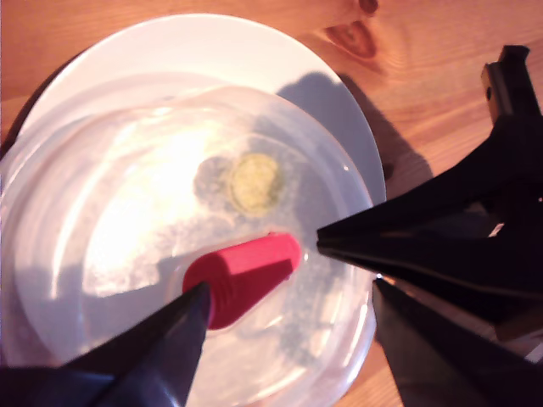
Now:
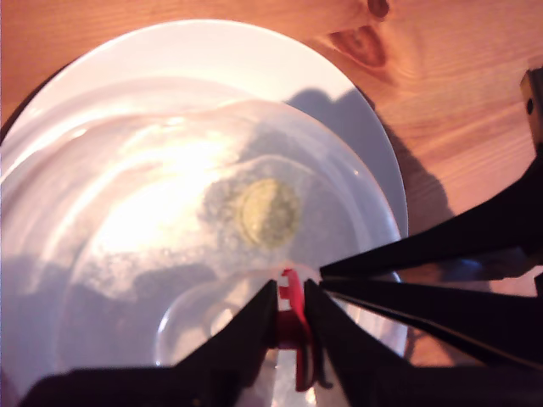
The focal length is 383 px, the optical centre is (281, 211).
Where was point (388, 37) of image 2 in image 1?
[377, 31]
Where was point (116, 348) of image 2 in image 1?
[146, 299]
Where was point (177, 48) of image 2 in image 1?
[194, 41]
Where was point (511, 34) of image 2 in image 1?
[490, 27]
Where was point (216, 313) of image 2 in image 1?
hidden
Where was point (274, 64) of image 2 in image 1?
[277, 55]
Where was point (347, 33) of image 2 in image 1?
[340, 28]
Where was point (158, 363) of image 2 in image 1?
hidden
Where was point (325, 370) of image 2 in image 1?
on the gripper
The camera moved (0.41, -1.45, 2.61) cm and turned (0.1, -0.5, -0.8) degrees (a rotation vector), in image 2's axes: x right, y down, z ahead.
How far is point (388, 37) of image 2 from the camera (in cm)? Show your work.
Same point in image 1: (377, 31)
Lens distortion: small
Without the rotation = (377, 31) rotated by (-0.1, 0.5, 0.8) degrees = (383, 33)
Parallax in x = 383 - 388 = -5 px, too small to triangulate
Depth by eye ≈ 23.1 cm
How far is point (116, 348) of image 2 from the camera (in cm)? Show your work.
Same point in image 1: (146, 299)
Lens distortion: small
Without the rotation = (146, 299) rotated by (-0.1, 0.5, 0.8) degrees = (148, 298)
Parallax in y = 298 - 348 = -50 px
Pixels from centre = 298 - 211 = 87 px
Depth = (focal length * move down - pixels from centre * move ahead) / parallax = (383 * (-1.45) - 87 * 2.61) / (-50) = (-555.35 - 227.07) / (-50) = -782.42 / (-50) = 15.6 cm
